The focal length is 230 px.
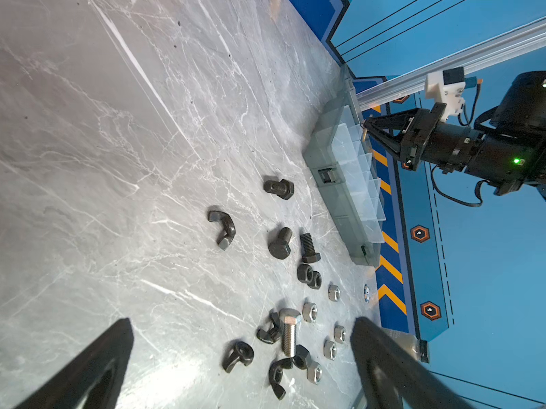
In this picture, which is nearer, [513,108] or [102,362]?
[102,362]

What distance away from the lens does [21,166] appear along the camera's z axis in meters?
0.113

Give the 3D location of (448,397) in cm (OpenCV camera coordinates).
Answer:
(4.7, 4.9, 7.0)

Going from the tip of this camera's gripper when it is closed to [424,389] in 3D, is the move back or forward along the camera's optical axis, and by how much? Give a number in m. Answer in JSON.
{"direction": "back", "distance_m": 0.023}

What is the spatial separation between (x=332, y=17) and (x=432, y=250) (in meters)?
0.613

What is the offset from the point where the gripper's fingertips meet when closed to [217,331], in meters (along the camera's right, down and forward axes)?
(-0.041, 0.065, 0.123)

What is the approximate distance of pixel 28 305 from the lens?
0.111m

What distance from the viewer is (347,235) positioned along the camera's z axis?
19.54 inches

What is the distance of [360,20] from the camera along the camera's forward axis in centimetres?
50.7

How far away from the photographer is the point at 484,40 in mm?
626

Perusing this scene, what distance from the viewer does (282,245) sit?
0.941 feet

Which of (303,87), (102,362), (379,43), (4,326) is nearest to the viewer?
(102,362)

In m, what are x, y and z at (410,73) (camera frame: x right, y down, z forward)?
(0.388, -0.352, 0.711)

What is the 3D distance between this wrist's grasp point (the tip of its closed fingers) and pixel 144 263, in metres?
0.112

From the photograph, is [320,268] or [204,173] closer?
[204,173]

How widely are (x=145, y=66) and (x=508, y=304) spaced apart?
86.2 centimetres

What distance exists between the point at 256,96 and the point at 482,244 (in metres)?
0.684

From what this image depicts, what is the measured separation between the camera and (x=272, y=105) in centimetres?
33.8

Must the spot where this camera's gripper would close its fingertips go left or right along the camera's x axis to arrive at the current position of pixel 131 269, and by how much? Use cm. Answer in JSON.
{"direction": "left", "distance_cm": 9.1}

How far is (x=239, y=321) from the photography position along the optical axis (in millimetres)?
243

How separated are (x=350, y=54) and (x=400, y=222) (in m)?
0.466

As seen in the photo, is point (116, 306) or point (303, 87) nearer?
point (116, 306)

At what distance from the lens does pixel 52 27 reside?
0.425ft

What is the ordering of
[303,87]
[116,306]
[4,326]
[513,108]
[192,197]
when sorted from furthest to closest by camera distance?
[303,87], [513,108], [192,197], [116,306], [4,326]

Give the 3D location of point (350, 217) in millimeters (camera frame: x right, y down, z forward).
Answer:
(143, 23, 459)

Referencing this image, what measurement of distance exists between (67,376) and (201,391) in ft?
0.577

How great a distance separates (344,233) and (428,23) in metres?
0.470
